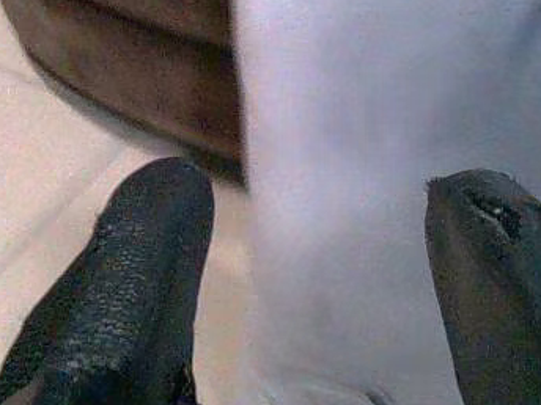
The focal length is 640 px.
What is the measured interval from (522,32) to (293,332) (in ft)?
0.741

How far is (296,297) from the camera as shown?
15.96 inches

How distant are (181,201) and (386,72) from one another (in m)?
0.286

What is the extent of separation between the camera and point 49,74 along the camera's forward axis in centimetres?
74.5

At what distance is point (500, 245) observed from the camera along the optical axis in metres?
0.077

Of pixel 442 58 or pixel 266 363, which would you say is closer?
pixel 442 58

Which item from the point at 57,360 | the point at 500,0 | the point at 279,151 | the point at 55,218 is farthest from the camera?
the point at 55,218

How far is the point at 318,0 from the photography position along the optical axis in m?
0.360

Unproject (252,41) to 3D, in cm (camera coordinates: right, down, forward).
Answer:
(-1.1, -10.1, 39.3)

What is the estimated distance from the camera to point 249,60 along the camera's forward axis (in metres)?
0.398

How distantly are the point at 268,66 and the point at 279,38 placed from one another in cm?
1.9

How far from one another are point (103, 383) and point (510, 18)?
1.065 feet

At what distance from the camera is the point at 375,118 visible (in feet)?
1.187

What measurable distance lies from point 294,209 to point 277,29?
0.110 m

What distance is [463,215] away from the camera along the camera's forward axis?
0.282 ft

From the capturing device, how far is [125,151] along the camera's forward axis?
678 mm

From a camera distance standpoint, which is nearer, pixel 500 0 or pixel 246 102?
pixel 500 0

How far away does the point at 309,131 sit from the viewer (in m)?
0.379

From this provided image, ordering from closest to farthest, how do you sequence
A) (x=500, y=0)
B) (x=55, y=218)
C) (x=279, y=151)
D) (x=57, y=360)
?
(x=57, y=360)
(x=500, y=0)
(x=279, y=151)
(x=55, y=218)

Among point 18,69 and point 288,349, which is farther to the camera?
point 18,69

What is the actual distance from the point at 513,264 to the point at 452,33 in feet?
0.955

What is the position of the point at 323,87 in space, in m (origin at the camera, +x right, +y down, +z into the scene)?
(0.031, -0.067, 0.370)

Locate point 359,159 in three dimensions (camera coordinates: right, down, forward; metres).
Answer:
(0.052, -0.025, 0.370)
